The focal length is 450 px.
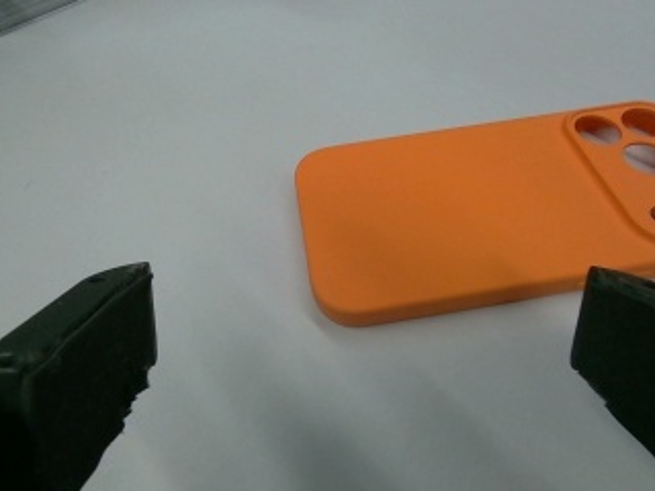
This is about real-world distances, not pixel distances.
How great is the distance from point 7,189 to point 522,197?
0.704ft

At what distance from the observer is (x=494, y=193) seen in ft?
0.520

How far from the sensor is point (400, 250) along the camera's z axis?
0.147 meters

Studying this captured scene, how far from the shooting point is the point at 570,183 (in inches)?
6.25

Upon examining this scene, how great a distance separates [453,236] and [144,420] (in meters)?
0.113

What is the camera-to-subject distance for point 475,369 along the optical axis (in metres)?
0.134

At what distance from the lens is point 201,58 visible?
0.242 metres

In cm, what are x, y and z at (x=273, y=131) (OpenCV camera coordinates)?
(-2.5, -5.2, 20.2)

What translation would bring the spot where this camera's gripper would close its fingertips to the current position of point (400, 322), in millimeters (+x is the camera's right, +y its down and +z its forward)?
(17, 18, 32)

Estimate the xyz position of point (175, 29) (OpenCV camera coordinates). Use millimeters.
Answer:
(-91, -129, 262)

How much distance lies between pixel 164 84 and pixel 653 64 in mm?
240

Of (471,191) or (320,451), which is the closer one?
(320,451)

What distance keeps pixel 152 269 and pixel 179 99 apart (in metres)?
0.102

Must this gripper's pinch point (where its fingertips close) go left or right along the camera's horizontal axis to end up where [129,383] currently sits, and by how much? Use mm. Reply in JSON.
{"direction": "left", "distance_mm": 42}

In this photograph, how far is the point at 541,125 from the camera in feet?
0.580

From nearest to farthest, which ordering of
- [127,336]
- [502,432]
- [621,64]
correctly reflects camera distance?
[127,336], [502,432], [621,64]

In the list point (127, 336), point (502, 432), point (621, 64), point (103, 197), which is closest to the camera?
point (127, 336)

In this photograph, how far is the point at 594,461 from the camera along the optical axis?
0.117 m

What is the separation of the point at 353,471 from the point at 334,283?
0.054 metres

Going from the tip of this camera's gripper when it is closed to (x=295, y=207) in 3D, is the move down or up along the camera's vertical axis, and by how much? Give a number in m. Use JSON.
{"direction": "up", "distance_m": 0.021}

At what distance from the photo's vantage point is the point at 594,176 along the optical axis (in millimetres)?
159

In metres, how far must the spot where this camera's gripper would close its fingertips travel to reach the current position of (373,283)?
0.030

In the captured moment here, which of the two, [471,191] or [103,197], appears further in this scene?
[103,197]

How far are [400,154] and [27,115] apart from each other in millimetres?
192

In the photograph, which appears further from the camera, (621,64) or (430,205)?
(621,64)

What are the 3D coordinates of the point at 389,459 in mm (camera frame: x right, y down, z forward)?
(17, 58, 121)

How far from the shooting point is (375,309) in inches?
5.37
